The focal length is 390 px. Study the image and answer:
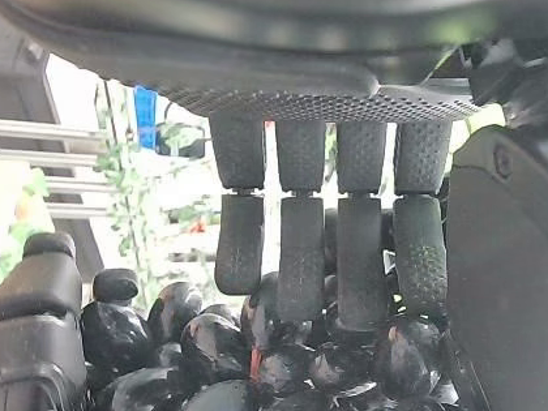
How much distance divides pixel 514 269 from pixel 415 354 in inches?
1.52

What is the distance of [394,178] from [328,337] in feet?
0.196

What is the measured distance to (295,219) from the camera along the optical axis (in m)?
0.134

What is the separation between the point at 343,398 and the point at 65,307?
8.2 centimetres

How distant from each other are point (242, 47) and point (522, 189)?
43 millimetres

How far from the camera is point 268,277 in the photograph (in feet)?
0.438

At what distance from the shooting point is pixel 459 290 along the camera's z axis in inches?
2.87

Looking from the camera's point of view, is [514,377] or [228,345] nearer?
[514,377]

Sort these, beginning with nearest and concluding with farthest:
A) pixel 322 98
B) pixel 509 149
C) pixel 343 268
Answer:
pixel 509 149, pixel 322 98, pixel 343 268

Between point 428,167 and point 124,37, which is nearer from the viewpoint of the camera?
point 124,37

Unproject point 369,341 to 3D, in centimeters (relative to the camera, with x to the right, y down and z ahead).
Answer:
(2.7, 3.9, 10.8)

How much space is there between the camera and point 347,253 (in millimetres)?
122

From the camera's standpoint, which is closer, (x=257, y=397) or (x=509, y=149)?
(x=509, y=149)

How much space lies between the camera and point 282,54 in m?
0.056

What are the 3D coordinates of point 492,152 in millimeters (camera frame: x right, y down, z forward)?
(33, -8, 58)

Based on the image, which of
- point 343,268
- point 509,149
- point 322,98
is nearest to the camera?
point 509,149

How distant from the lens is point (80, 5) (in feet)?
0.177

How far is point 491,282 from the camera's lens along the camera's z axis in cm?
6.4

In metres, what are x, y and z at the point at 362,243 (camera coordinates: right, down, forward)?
(0.028, 0.012, 0.123)

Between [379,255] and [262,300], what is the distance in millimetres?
40

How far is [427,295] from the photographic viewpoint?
103 millimetres

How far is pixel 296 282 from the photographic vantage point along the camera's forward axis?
124 millimetres

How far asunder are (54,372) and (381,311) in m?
0.086
